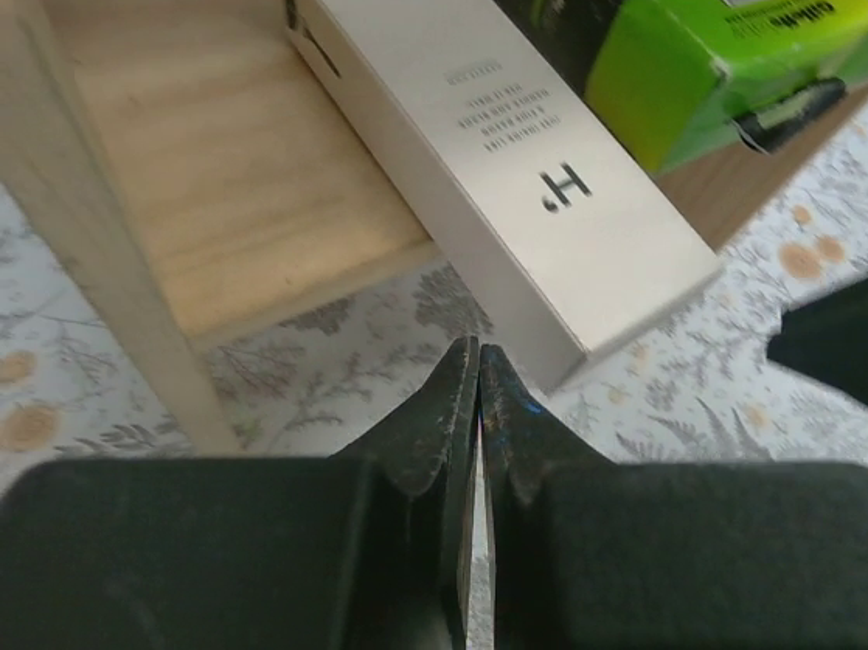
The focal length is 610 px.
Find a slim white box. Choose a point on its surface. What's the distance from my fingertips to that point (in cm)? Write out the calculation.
Where the fingertips would meet: at (479, 357), depth ≈ 14.9 cm
Slim white box: at (564, 239), depth ≈ 16.6 cm
Forward = object depth - fingertip depth = 16.6 - 14.9 = 1.7 cm
Right of the fingertips ≈ 2.3 cm
Down from the fingertips ≈ -3.0 cm
Total distance = √(forward² + right² + down²) = √(1.7² + 2.3² + (-3.0)²) = 4.1 cm
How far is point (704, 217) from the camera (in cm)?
48.4
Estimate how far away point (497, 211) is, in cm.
16.6
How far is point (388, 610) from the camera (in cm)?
4.0
